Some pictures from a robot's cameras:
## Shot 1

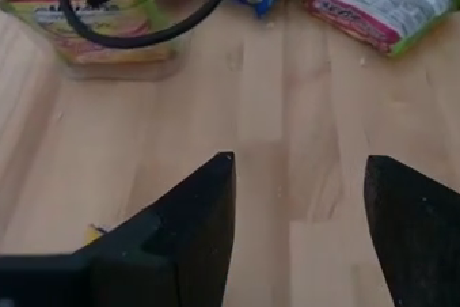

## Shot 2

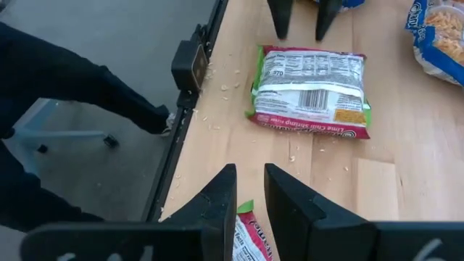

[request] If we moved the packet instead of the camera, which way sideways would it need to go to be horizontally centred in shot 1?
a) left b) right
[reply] a
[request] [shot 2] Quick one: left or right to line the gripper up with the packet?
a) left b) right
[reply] b
